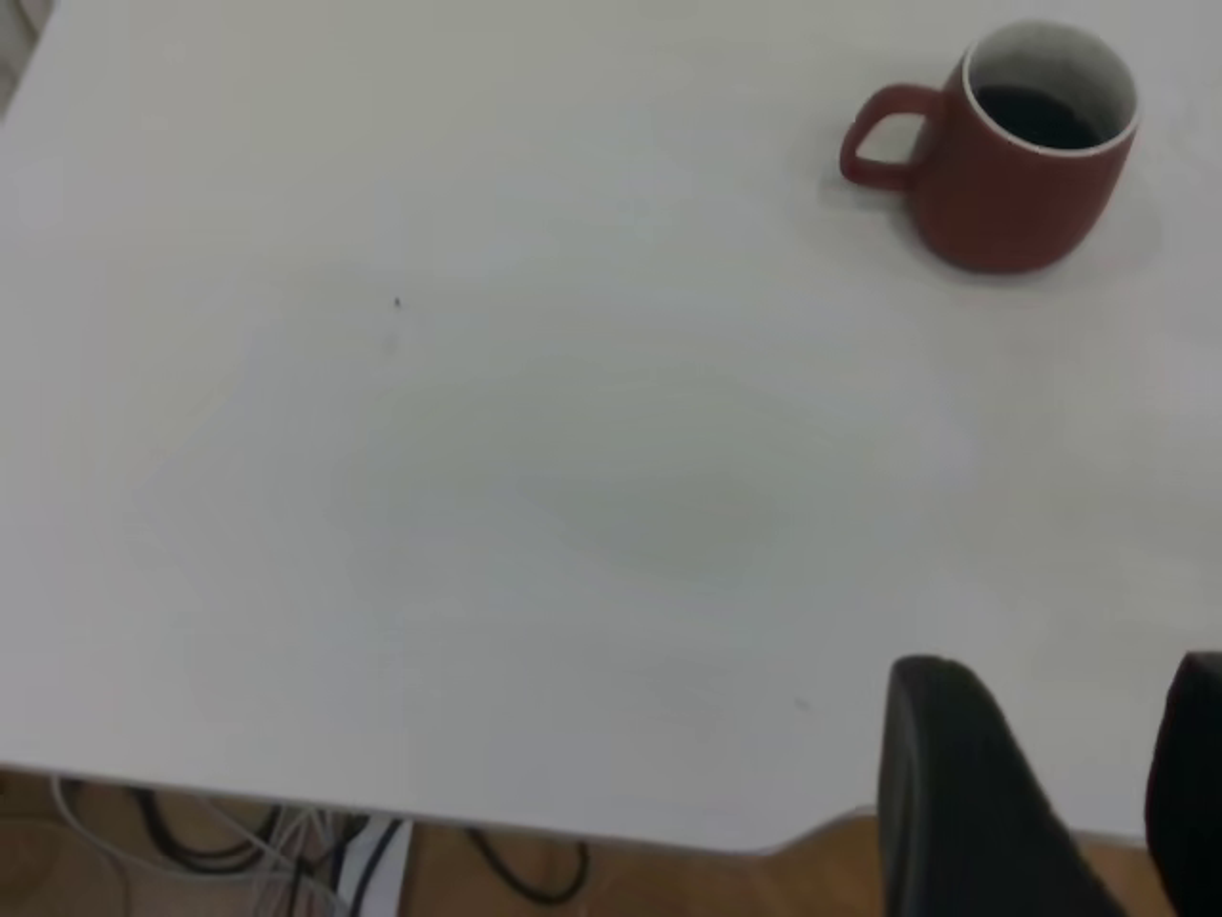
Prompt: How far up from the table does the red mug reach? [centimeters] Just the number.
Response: 8.6

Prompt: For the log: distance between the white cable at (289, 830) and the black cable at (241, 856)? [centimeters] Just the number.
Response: 5.4

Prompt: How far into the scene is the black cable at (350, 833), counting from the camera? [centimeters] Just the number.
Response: 126.7

